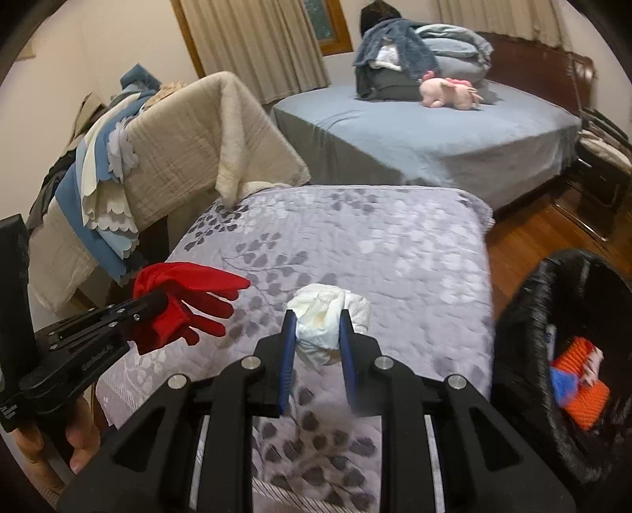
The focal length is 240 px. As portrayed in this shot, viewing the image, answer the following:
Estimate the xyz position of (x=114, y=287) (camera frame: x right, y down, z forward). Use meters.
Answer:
(-1.302, 0.182, 1.147)

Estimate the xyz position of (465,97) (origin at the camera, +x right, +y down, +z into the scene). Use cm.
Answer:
(67.8, -74.2, 77.1)

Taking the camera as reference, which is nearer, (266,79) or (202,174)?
(202,174)

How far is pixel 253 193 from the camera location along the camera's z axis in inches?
20.63

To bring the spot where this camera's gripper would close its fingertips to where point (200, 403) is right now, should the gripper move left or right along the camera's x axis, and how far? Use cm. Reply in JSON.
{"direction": "left", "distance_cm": 4.0}

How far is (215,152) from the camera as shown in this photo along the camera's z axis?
519 millimetres

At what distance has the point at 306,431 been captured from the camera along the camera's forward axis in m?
0.194

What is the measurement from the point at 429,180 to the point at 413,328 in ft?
1.545

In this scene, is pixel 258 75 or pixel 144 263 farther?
pixel 258 75

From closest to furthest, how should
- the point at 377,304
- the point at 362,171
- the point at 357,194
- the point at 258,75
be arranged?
the point at 377,304, the point at 357,194, the point at 362,171, the point at 258,75

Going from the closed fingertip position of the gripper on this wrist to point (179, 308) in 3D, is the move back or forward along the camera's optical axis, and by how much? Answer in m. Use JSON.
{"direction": "forward", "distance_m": 0.044}

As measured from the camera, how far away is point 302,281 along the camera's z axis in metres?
0.326

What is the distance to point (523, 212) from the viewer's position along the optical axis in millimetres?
899

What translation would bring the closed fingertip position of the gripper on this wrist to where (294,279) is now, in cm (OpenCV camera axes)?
(-3.2, -0.7, 20.2)

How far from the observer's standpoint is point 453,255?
0.284 metres

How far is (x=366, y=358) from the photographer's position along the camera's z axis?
8.4 centimetres

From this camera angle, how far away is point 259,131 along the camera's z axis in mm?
533

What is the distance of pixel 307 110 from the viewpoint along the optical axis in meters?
1.241

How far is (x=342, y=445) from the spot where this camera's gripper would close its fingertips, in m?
0.148

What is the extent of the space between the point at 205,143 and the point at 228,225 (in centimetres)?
22.6

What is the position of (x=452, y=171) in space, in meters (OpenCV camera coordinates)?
(0.401, -0.260, 0.607)

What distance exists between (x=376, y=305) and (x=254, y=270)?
19.0cm

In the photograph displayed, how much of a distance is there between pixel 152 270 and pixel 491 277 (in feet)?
3.292

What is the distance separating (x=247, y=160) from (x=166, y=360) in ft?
1.571

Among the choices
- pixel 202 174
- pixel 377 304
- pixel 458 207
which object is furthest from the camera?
pixel 202 174

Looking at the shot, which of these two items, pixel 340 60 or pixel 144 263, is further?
pixel 340 60

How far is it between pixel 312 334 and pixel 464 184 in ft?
2.505
